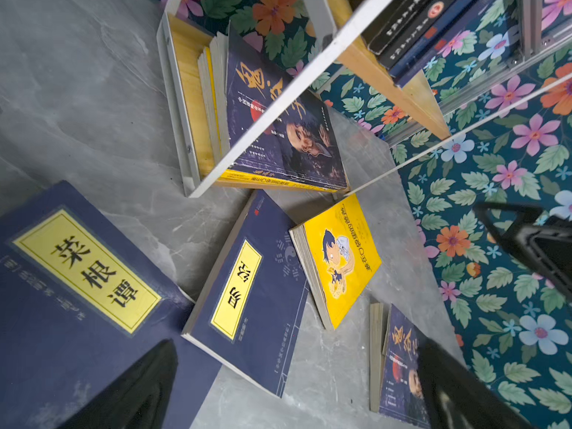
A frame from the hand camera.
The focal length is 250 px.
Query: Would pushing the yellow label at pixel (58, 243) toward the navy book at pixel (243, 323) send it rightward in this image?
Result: yes
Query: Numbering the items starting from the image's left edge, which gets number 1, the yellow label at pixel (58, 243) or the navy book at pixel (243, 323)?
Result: the yellow label
